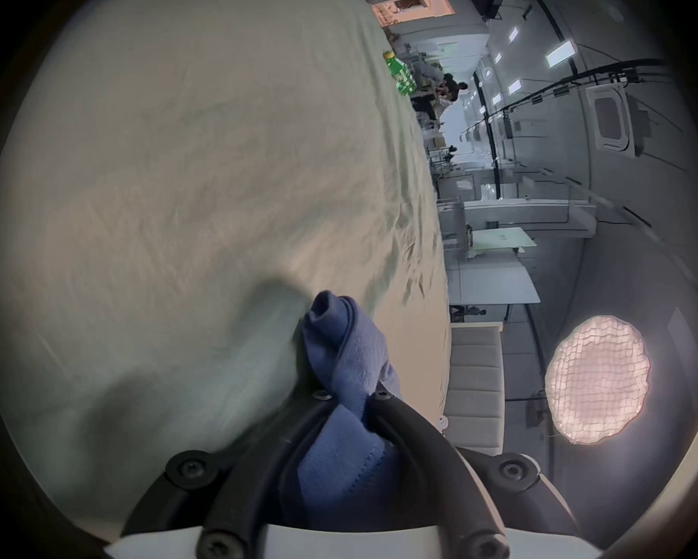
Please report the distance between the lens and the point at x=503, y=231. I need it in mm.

3820 millimeters

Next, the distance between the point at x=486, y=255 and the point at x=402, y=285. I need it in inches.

167.8 inches

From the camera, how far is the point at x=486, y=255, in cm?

372.8 centimeters

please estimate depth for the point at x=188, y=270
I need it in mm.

83 millimeters

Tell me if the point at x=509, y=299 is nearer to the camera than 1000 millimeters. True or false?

false

